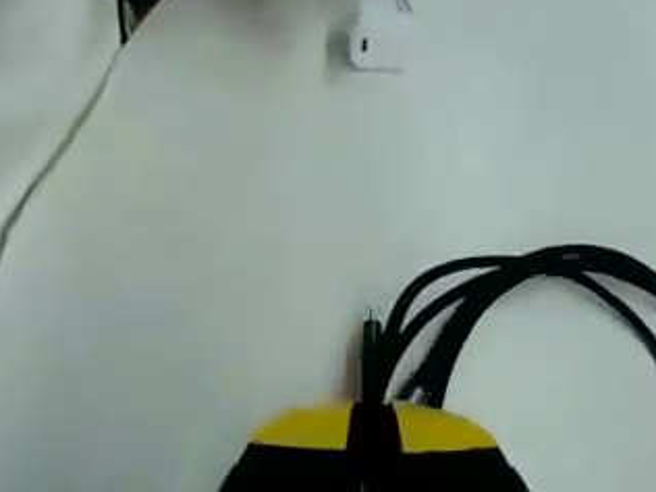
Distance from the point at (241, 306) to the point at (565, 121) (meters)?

From the point at (565, 121) to the point at (241, 306) it is 0.21 meters.

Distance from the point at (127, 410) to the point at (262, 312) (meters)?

From the point at (262, 312) to the point at (127, 410) it is 0.06 meters.

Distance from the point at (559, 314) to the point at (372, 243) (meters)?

From the point at (372, 243) to the point at (559, 314) it is 0.08 meters.

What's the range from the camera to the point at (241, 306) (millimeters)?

The distance between the lens and the point at (241, 306) is 156 millimeters.

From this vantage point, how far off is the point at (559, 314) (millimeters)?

The distance from the camera to the point at (559, 314) is 155 millimeters.

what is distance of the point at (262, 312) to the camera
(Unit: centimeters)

The point at (262, 312) is at a depth of 16 centimeters.

